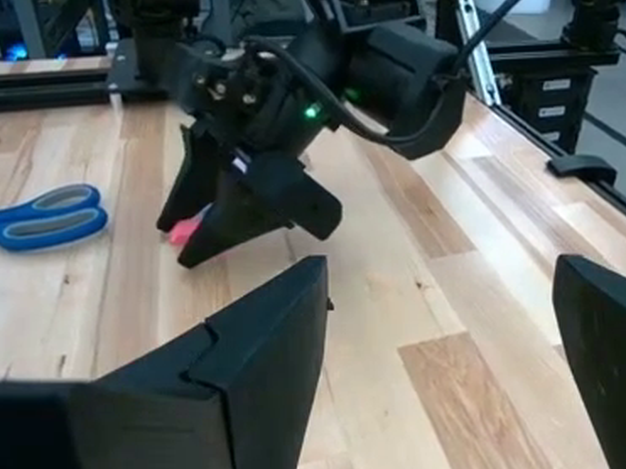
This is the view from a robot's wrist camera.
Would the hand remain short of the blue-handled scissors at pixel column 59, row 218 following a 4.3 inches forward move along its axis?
yes
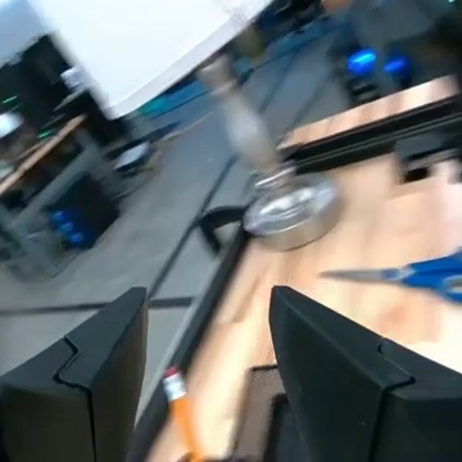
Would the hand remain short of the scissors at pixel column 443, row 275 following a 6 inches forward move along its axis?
yes
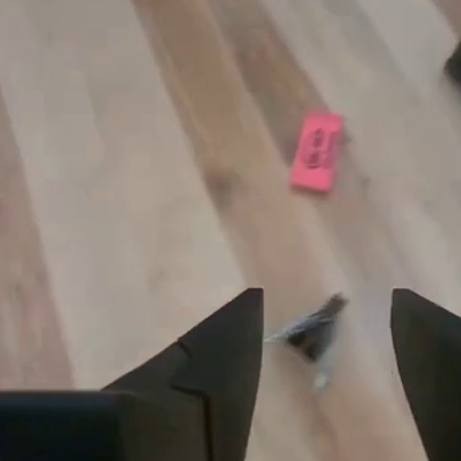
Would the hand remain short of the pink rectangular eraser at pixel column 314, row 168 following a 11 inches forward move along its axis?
no
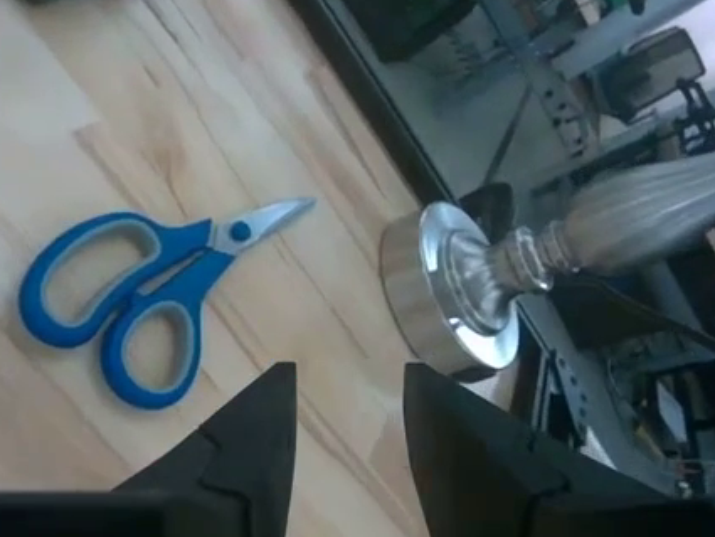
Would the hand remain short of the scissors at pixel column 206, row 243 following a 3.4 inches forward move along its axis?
yes
